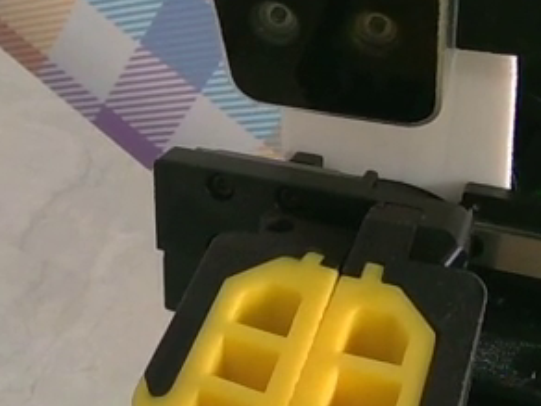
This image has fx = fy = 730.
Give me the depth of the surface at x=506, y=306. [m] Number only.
0.160
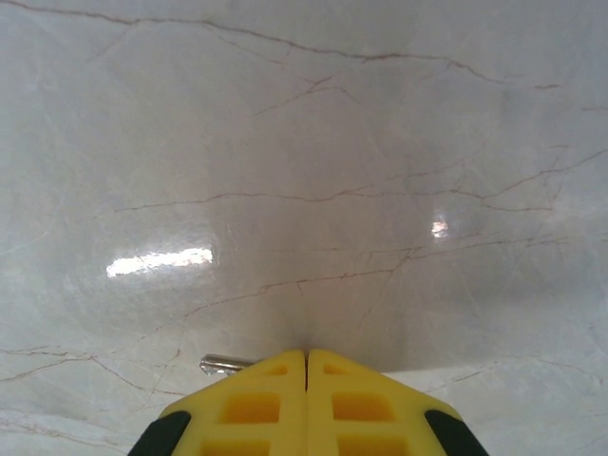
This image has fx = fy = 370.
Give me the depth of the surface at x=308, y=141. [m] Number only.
0.070
